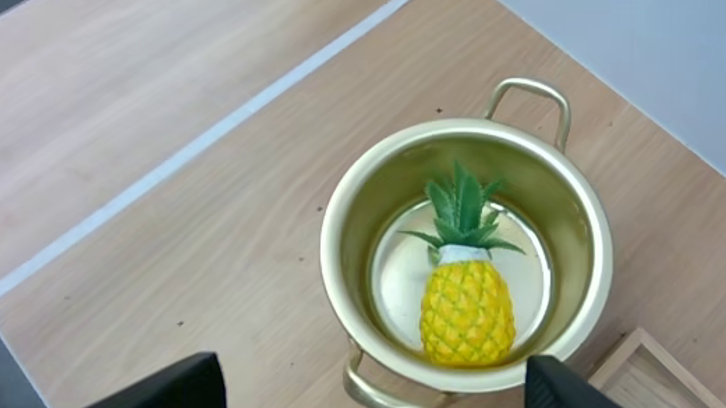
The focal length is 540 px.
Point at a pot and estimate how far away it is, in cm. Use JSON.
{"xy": [374, 268], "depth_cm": 36.5}
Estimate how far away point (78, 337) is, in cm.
35.2
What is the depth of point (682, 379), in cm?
32.5
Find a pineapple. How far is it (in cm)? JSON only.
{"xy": [467, 325], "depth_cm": 30.2}
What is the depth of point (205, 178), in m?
0.398
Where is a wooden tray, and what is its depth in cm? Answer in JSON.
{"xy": [637, 376], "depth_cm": 34.0}
